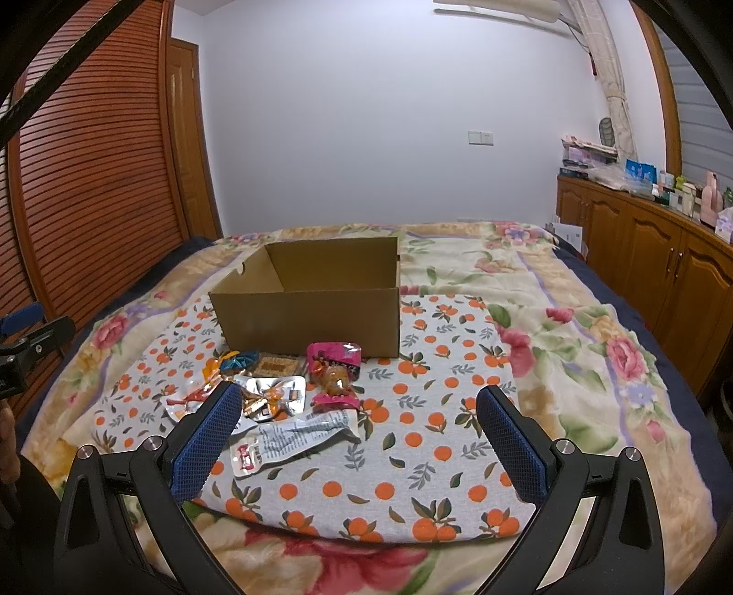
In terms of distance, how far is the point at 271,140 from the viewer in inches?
66.32

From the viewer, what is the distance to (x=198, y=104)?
4.823 ft

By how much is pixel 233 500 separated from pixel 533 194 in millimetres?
2168

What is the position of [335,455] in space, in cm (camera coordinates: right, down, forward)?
(-2.7, 17.9, 29.8)

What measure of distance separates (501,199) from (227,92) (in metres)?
2.15

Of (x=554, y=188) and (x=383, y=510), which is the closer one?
(x=383, y=510)

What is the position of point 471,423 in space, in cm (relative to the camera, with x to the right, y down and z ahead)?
(14.3, 15.2, 31.5)

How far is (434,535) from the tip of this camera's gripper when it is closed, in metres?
0.21

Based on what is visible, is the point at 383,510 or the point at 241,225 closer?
the point at 383,510

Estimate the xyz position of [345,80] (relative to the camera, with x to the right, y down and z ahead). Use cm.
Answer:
(-8.6, -145.9, 142.2)

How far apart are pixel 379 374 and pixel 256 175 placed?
75.94 inches

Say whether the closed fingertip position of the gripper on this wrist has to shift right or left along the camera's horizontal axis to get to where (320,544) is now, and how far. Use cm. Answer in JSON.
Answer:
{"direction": "left", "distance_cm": 4.1}

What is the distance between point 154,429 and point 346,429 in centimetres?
30.5

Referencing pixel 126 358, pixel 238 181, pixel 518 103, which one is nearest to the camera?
pixel 126 358

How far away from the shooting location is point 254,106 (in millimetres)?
1552

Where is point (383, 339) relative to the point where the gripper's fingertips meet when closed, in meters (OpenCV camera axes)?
(0.036, 0.017, 0.292)

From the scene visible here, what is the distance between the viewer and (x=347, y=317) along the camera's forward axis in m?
0.41

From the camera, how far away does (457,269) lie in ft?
2.49

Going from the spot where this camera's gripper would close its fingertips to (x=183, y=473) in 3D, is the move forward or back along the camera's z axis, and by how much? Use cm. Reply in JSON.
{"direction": "back", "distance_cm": 7.0}

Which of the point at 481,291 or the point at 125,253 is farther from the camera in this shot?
the point at 125,253

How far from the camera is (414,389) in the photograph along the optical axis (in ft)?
1.24

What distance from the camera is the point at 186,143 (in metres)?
1.49

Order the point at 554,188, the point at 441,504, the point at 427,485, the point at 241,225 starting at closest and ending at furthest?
the point at 441,504 → the point at 427,485 → the point at 554,188 → the point at 241,225

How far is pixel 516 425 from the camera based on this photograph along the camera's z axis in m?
0.08

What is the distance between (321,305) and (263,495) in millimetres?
266

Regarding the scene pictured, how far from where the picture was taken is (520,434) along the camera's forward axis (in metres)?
0.07

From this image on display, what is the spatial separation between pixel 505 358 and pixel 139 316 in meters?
0.81
